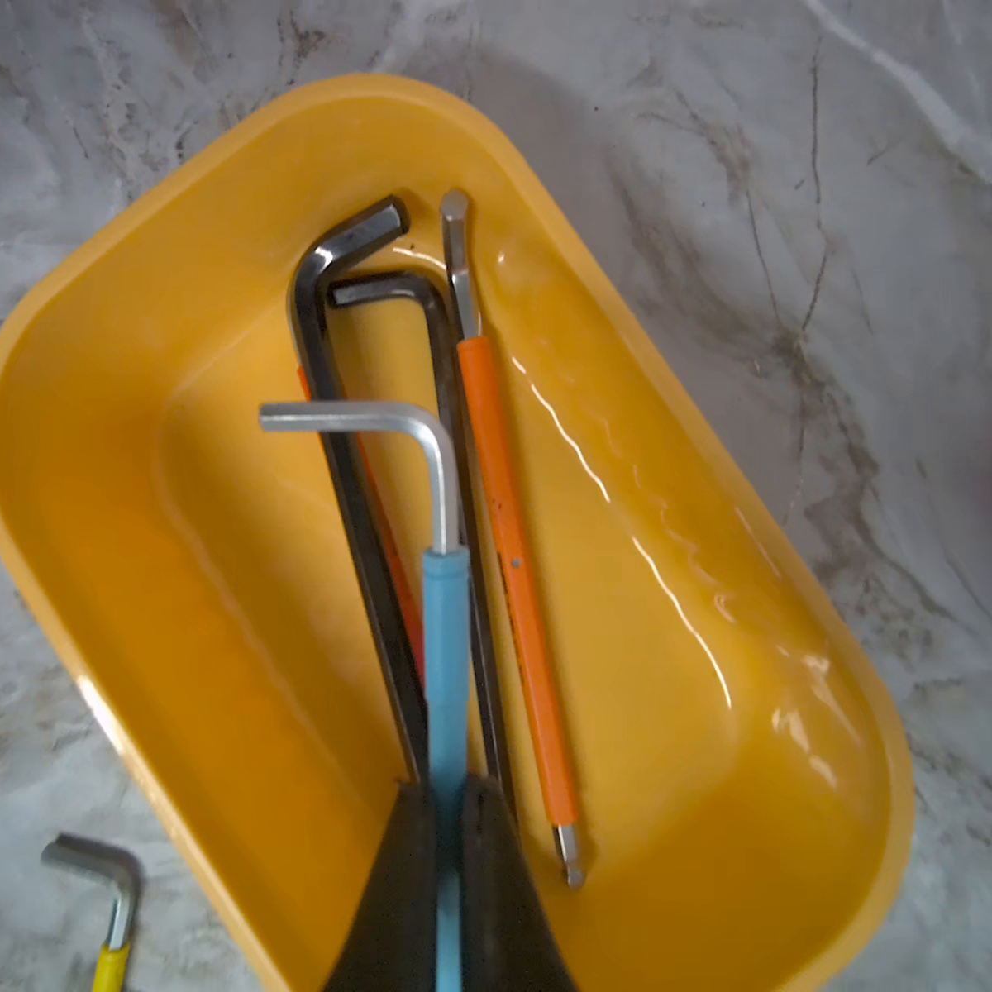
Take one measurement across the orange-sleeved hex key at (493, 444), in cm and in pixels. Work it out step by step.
Actual span ≈ 21.1 cm
Endpoints: (447, 193), (574, 887)
Span in the image = sqrt((574 - 447)^2 + (887 - 193)^2) = 706 px
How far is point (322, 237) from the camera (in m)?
0.18
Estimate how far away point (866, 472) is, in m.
0.20
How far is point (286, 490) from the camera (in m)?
0.20
